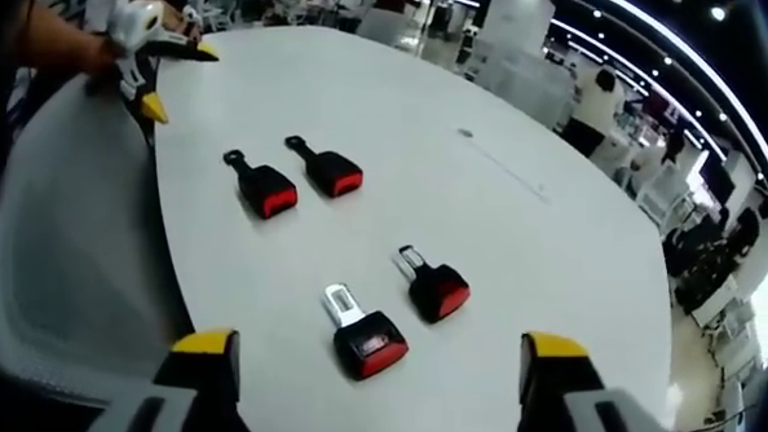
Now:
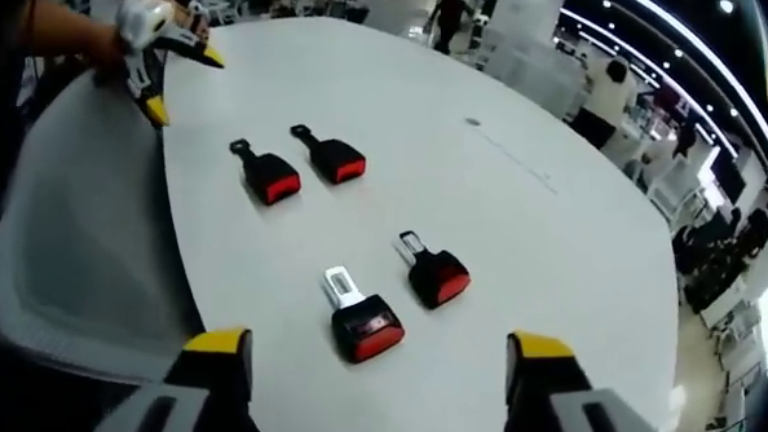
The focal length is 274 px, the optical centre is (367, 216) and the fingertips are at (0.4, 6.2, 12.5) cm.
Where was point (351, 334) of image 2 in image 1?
[355, 352]
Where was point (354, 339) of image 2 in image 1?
[359, 357]
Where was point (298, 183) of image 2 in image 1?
[294, 196]
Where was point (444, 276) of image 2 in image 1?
[444, 290]
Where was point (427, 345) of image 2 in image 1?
[430, 359]
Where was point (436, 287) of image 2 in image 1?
[437, 302]
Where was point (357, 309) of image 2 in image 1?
[360, 327]
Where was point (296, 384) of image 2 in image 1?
[300, 403]
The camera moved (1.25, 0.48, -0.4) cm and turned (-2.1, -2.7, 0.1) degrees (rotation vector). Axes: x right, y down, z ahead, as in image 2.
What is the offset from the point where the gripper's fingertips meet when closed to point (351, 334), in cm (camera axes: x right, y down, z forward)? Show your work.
Match in image 1: (355, 352)
Lens distortion: small
With the camera's turn undone = (355, 352) rotated by (2.1, 2.7, -0.1) degrees = (368, 340)
Parallax in x = 368 - 351 = 17 px
Pixels from centre = 368 - 367 = 1 px
Depth = (focal length * move right - pixels from centre * move ahead) / parallax = (274 * 1.25 - 1 * (-0.4)) / 17 = (342.5 - (-0.4)) / 17 = 342.9 / 17 = 20.2 cm
Right of the camera ~ -1.3 cm
Down from the camera ~ 9.3 cm
Offset = (right, down, depth) - fingertips = (-1.3, 9.3, 20.2) - (0.4, 6.2, 12.5) = (-1.7, 3.1, 7.7) cm
Would the fingertips close on that exact spot? no
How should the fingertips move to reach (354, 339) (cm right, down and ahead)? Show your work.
Match in image 1: (359, 357)
Lens distortion: small
With the camera's turn undone = (359, 357) rotated by (2.1, 2.7, -0.1) degrees = (372, 344)
Parallax in x = 372 - 354 = 18 px
Pixels from centre = 372 - 367 = 5 px
Depth = (focal length * move right - pixels from centre * move ahead) / parallax = (274 * 1.25 - 5 * (-0.4)) / 18 = (342.5 - (-2)) / 18 = 344.5 / 18 = 19.1 cm
Right of the camera ~ -0.9 cm
Down from the camera ~ 9.3 cm
Offset = (right, down, depth) - fingertips = (-0.9, 9.3, 19.1) - (0.4, 6.2, 12.5) = (-1.3, 3.1, 6.6) cm
Would the fingertips close on that exact spot? no
